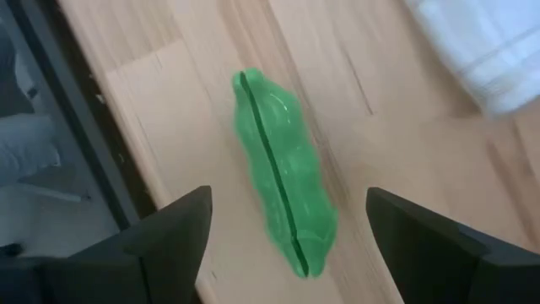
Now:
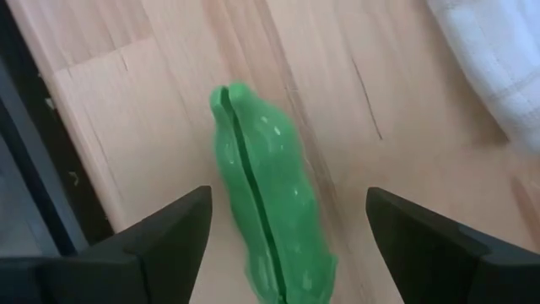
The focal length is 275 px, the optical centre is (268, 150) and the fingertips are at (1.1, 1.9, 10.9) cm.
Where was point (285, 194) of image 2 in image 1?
[293, 158]
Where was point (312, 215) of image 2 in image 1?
[316, 176]
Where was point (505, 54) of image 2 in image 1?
[467, 39]
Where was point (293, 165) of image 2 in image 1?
[299, 135]
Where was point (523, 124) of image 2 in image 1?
[486, 92]
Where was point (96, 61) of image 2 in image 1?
[138, 61]
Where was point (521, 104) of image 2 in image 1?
[483, 76]
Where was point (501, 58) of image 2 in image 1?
[464, 42]
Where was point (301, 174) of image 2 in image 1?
[306, 143]
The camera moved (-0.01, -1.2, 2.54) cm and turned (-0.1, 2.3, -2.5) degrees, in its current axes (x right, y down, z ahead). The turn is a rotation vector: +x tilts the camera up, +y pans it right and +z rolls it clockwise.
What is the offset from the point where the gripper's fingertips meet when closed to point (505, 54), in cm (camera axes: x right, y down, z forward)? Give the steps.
Same point in image 1: (467, 39)
Lens distortion: small
With the camera's turn undone = (467, 39) rotated by (0.1, -2.3, 2.5) degrees = (455, 50)
Parallax in x = 455 − 505 = -50 px
Pixels from centre = 455 − 268 = 187 px
Depth = (focal length × move right − pixels from centre × move ahead) / parallax = (275 × (-0.01) − 187 × 2.54) / (-50) = (-2.75 − 474.98) / (-50) = -477.73 / (-50) = 9.6 cm
Right of the camera ≈ 8.4 cm
Down from the camera ≈ -3.4 cm
Offset = (right, down, depth) − fingertips = (8.4, -3.4, 9.6) − (1.1, 1.9, 10.9) = (7.3, -5.3, -1.3) cm
Between the fingers? no
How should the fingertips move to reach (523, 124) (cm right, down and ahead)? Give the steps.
Same point in image 1: (486, 92)
Lens distortion: small
With the camera's turn undone = (486, 92) rotated by (0.1, -2.3, 2.5) degrees = (471, 102)
Parallax in x = 471 − 523 = -52 px
Pixels from centre = 471 − 268 = 203 px
Depth = (focal length × move right − pixels from centre × move ahead) / parallax = (275 × (-0.01) − 203 × 2.54) / (-52) = (-2.75 − 515.62) / (-52) = -518.37 / (-52) = 10.0 cm
Right of the camera ≈ 9.4 cm
Down from the camera ≈ -0.9 cm
Offset = (right, down, depth) − fingertips = (9.4, -0.9, 10.0) − (1.1, 1.9, 10.9) = (8.3, -2.8, -0.9) cm
Between the fingers? no
